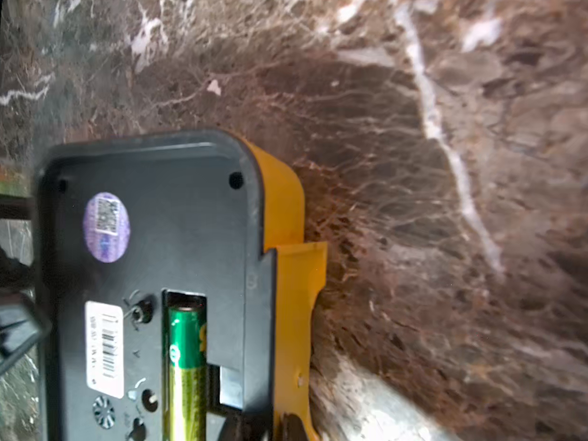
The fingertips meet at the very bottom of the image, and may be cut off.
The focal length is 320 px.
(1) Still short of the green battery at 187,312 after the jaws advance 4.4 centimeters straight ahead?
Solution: No
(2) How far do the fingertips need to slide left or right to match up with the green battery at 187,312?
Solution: 2.3 centimeters to the left, more or less.
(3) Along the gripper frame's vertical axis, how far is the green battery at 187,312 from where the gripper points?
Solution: The gripper should go 2.5 centimeters up.
